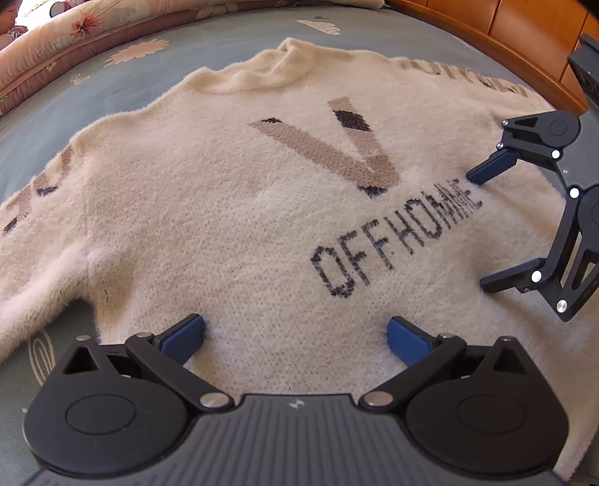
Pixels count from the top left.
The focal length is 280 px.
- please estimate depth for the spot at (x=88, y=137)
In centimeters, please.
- The depth is 19.7 cm.
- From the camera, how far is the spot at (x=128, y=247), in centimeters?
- Maybe 15.6 cm.
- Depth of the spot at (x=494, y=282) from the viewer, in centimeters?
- Approximately 14.5 cm.
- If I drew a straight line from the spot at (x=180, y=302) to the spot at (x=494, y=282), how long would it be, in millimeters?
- About 190 mm apart.
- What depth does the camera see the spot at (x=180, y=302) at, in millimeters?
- It's roughly 143 mm from the lens.
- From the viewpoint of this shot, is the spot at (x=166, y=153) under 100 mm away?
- no
